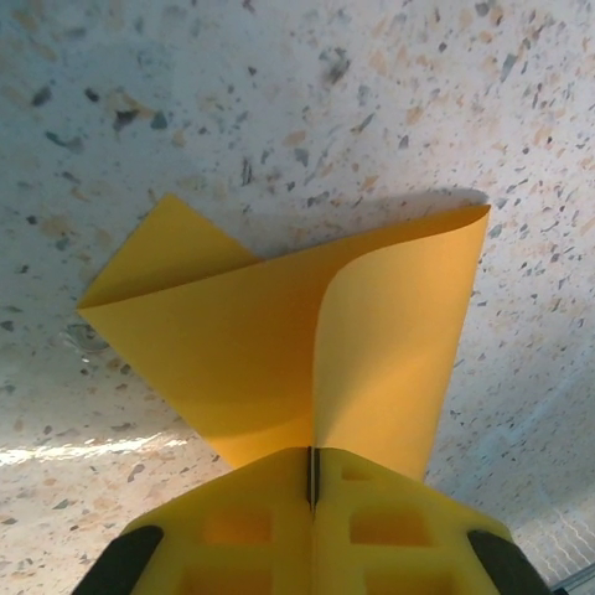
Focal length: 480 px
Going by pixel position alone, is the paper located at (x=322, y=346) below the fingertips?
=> no
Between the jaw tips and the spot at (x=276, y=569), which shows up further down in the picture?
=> the spot at (x=276, y=569)
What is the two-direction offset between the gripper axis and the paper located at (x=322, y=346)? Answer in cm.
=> right: 0.1 and up: 2.3
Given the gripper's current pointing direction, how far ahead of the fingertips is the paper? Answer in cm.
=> 1.0
